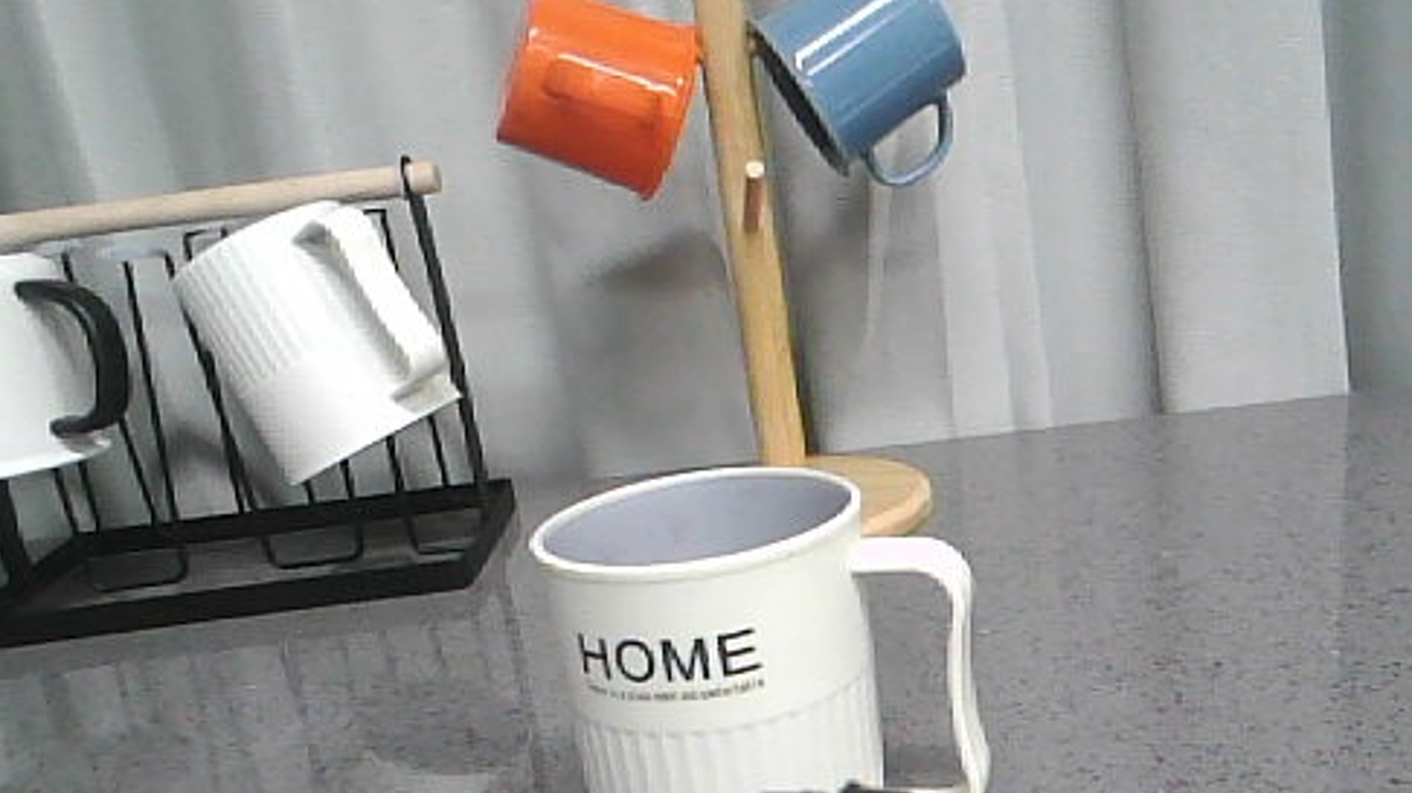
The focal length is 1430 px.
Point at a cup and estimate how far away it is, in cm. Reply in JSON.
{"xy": [867, 53], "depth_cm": 59.5}
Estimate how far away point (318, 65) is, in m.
0.718
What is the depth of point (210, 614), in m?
0.617
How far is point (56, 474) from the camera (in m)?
0.658
